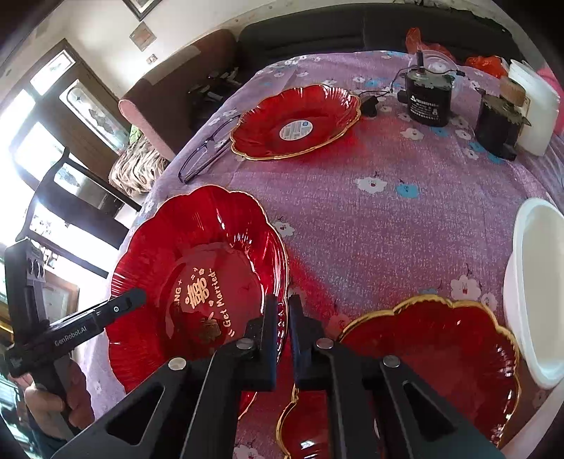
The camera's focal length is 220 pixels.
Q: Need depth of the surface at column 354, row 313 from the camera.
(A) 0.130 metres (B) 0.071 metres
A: A
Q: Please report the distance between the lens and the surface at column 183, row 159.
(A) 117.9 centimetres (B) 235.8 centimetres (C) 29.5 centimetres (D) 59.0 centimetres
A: C
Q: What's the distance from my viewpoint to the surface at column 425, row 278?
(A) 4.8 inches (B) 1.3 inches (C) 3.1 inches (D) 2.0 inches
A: A
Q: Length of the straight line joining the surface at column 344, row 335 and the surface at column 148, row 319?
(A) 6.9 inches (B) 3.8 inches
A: A
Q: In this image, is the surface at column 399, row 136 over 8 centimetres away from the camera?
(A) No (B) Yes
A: B
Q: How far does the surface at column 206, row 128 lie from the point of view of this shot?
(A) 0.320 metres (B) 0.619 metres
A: A
